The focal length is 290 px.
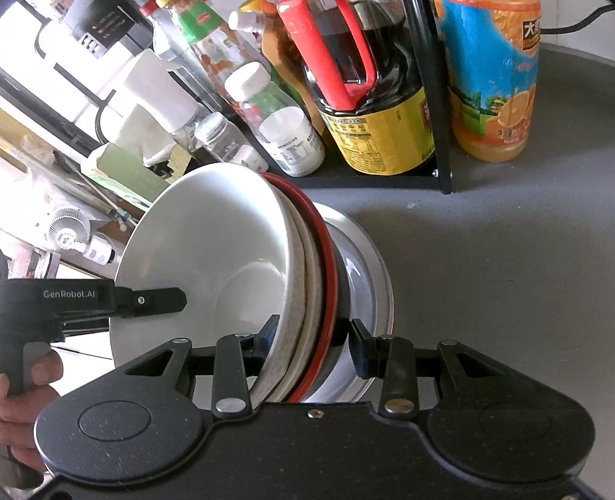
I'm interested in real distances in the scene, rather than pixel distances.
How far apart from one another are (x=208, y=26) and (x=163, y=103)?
10.5 centimetres

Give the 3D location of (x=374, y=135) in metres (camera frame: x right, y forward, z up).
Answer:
(0.045, 0.202, 0.091)

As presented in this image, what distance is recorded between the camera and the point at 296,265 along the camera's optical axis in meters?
0.11

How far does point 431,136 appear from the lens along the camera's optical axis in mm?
216

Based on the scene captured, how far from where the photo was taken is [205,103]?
0.963ft

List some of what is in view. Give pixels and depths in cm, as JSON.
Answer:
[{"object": "orange juice bottle", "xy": [496, 77], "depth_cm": 13.4}, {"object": "plate", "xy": [369, 277], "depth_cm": 20.9}, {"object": "soy sauce jug", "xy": [369, 100], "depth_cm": 17.7}]

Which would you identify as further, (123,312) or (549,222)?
(549,222)

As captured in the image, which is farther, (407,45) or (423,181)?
(423,181)

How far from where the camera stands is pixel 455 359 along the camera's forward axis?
0.07m

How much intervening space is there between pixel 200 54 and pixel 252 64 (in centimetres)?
5.7

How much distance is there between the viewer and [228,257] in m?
0.20

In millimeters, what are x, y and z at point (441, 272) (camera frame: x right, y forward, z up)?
(109, 230, -15)

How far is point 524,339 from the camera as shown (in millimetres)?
179

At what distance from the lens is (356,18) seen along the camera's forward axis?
12.7 cm

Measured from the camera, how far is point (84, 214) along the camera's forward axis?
0.86m

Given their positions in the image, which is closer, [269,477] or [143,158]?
[269,477]

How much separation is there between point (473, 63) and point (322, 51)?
0.10 meters

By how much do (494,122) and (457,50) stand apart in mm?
71
